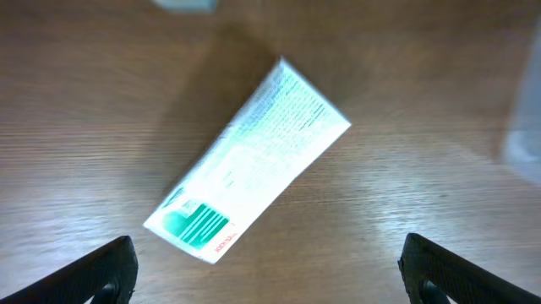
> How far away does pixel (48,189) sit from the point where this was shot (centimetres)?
17.5 centimetres.
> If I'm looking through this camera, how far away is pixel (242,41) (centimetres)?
15.6 centimetres.
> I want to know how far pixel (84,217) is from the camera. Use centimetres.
18.5 centimetres.
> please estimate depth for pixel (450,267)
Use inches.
2.8 inches.
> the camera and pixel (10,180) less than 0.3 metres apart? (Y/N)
Y.
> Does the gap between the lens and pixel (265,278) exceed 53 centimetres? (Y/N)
N.
